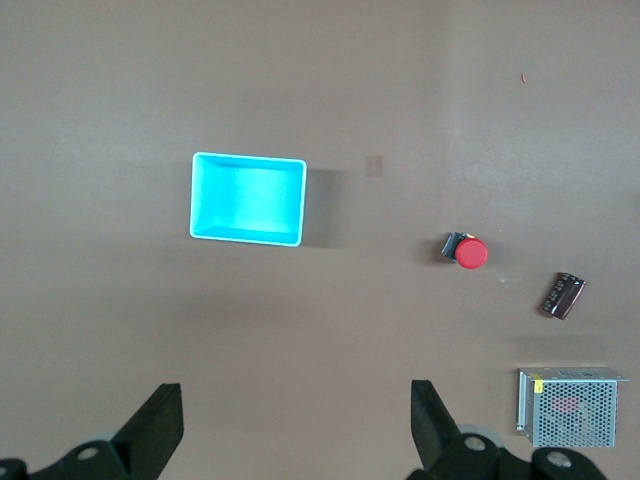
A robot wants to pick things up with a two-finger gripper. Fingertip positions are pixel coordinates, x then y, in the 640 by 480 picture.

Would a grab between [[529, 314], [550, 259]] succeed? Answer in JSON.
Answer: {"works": false, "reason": "misses"}

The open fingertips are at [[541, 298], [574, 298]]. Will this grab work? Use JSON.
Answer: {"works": true}

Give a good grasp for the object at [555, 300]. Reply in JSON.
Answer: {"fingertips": [[548, 321], [571, 266]]}

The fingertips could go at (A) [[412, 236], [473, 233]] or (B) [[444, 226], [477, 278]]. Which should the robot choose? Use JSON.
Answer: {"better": "B", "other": "slips"}

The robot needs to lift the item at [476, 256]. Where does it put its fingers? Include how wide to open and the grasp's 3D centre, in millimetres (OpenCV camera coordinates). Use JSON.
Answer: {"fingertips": [[455, 271], [475, 229]], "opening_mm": 60, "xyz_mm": [184, 9, 502]}

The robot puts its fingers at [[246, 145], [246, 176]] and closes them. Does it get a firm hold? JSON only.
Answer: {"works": true}

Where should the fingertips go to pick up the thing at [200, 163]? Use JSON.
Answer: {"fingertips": [[250, 247], [251, 227]]}

